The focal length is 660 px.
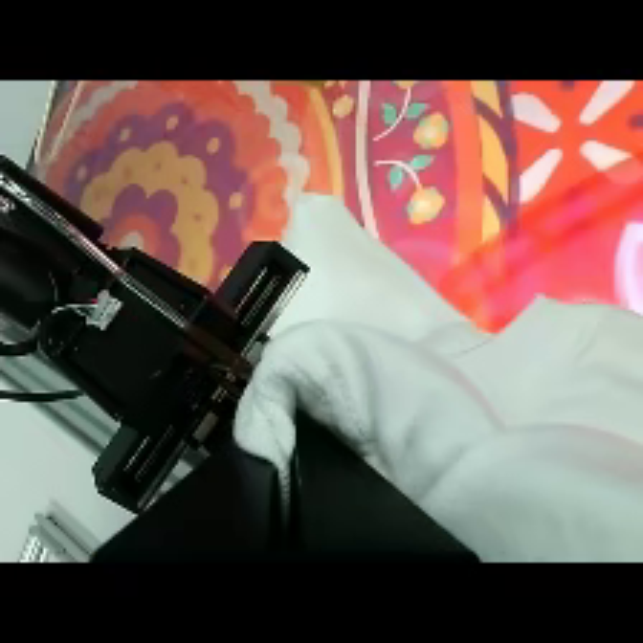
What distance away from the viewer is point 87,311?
0.608 ft

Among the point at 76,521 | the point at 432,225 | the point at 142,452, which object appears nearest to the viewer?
the point at 142,452

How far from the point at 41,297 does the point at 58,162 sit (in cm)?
58.5

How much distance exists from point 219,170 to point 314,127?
0.337 ft

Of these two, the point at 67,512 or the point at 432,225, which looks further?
the point at 67,512

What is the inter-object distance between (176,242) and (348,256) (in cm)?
19.7

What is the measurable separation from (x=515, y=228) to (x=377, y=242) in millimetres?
100

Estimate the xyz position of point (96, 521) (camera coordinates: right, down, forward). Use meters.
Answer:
(-0.174, 0.156, 0.625)

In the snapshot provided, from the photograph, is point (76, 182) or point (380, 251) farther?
point (76, 182)

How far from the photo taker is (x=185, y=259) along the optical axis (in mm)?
607

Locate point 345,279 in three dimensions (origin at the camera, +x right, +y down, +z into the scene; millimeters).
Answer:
(49, -57, 486)

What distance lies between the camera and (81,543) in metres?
0.62

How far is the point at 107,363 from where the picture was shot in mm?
185

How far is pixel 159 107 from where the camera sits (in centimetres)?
65.4

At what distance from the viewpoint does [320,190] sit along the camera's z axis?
52.3cm

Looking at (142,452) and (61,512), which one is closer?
(142,452)

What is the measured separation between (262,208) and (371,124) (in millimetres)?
113

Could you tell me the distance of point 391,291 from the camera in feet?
1.53

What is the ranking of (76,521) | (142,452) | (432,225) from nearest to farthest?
1. (142,452)
2. (432,225)
3. (76,521)

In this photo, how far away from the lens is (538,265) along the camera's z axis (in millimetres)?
413

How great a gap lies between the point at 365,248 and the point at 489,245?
0.09 meters

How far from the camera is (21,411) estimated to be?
726 millimetres

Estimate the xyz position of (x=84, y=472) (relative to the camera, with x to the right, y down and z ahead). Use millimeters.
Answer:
(-190, 113, 644)
